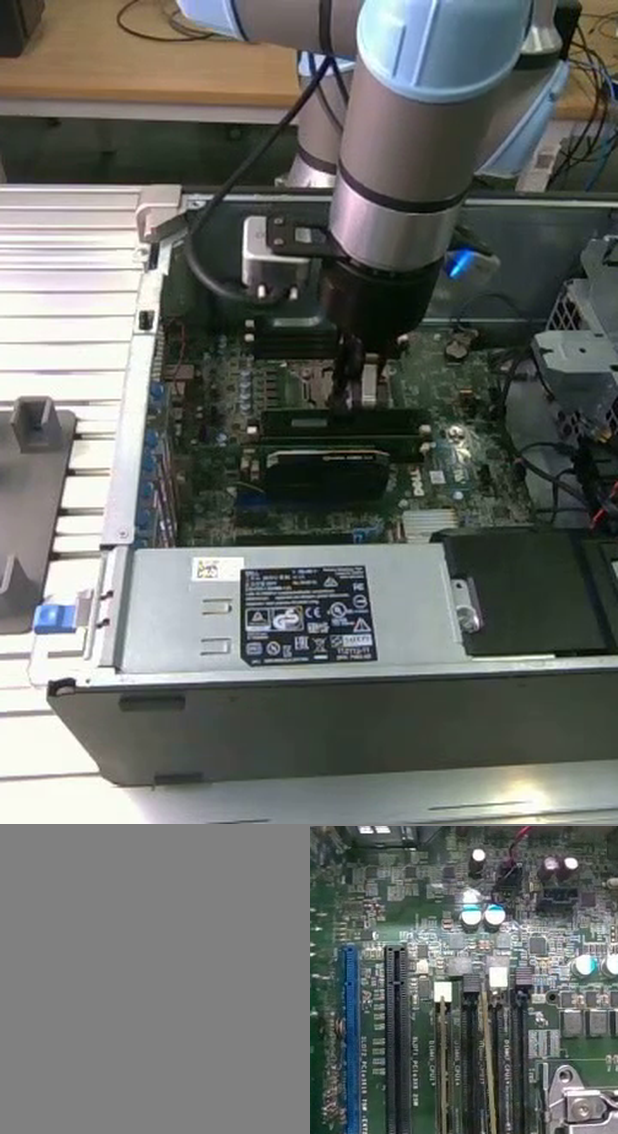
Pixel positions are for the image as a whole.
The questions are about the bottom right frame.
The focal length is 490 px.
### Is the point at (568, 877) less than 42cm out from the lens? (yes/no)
Yes

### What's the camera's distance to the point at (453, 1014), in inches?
About 7.7in from the camera.

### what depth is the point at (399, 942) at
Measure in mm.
Estimated at 200mm.

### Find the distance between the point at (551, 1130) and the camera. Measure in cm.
The camera is 19.3cm from the point at (551, 1130).

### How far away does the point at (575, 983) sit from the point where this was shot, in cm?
About 20.0cm.

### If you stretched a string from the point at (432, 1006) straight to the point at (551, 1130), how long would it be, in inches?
Looks like 2.7in.

